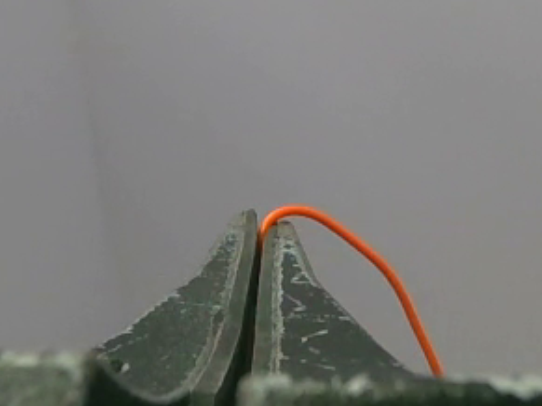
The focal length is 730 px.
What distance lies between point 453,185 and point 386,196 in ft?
0.190

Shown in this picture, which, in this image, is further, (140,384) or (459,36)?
(459,36)

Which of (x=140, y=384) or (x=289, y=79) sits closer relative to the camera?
(x=140, y=384)

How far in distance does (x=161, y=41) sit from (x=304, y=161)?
0.155 m

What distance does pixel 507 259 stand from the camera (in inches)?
25.45

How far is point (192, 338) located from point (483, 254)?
0.594 metres

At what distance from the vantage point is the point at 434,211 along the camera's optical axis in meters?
0.632

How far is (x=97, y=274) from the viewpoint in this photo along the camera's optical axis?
65.0 cm

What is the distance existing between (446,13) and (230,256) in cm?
48.3

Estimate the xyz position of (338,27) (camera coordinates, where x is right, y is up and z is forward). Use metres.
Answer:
(0.053, 0.139, 0.567)

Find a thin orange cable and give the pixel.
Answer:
(358, 244)

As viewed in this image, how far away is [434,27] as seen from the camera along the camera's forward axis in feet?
1.838

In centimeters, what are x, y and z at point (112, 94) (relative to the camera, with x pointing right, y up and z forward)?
(-13.1, 9.1, 60.7)

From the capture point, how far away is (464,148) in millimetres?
604

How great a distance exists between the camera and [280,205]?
640mm

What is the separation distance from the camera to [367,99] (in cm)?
59.2

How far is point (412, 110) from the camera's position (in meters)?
0.593

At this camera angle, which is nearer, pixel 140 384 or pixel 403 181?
pixel 140 384
